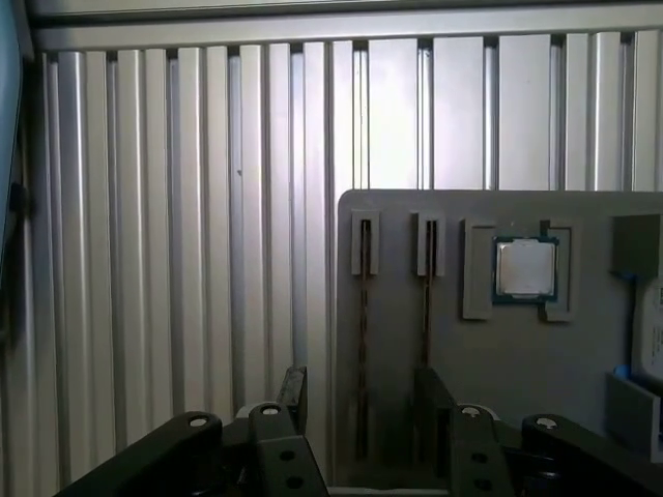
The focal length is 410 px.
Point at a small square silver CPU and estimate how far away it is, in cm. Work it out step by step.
Pixel: (525, 261)
Endpoints: (495, 269), (555, 269)
Span in the image = 555 - 495 = 60 px
Physical span ≈ 3.3 cm
Distance = focal length × physical span / span in the image = 410 × 3.3 / 60 = 22.6 cm
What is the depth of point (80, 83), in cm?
25.9
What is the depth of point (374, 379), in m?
0.25
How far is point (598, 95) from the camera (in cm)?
23.8
